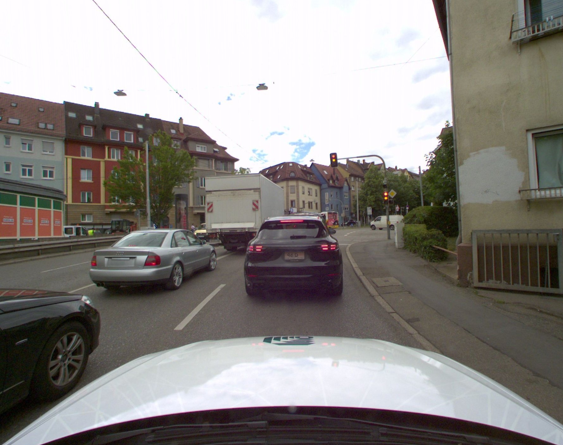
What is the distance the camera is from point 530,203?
18.6ft

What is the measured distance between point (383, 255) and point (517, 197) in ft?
18.4

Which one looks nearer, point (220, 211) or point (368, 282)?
point (368, 282)

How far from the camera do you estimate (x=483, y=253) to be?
19.5 ft

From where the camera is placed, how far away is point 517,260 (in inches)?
221

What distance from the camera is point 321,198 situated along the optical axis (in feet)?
258

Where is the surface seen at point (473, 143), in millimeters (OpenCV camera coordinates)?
(3901, -1584, 6192)

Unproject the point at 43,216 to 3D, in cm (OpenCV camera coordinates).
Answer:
(-1344, -32, 1745)

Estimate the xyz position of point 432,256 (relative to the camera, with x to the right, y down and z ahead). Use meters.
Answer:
(4.20, 0.93, 8.51)

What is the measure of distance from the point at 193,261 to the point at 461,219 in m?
6.29

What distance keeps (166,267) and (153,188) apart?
26044 millimetres

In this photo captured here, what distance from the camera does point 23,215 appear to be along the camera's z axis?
1603 centimetres

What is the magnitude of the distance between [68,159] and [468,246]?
5105 cm

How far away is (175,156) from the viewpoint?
1112 inches

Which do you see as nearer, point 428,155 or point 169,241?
point 169,241

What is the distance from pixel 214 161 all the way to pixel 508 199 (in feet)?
178

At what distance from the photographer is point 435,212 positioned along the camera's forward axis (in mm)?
15765

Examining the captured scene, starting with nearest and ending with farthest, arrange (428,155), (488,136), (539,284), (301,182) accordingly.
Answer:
(539,284) < (488,136) < (428,155) < (301,182)

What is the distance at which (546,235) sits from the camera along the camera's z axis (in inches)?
216

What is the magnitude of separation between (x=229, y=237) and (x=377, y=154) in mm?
12067

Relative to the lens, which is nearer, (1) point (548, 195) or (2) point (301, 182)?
(1) point (548, 195)

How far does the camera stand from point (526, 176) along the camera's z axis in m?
5.73

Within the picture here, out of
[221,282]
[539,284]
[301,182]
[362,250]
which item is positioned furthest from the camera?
[301,182]
